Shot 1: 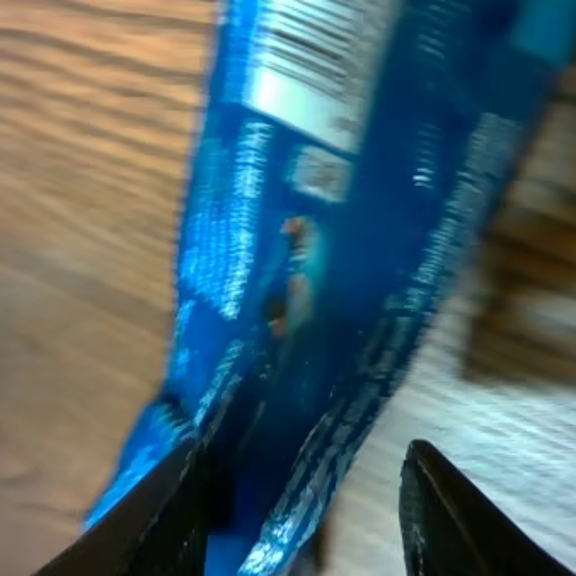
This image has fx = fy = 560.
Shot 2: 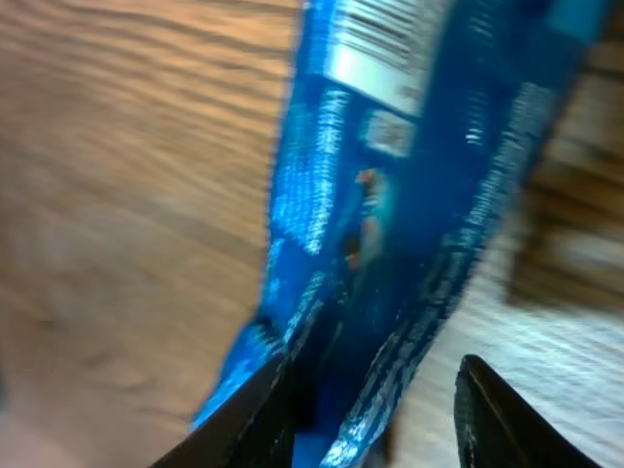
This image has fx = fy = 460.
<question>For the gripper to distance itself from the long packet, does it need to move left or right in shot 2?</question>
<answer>left</answer>
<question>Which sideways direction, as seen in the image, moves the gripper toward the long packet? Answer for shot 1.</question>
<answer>right</answer>
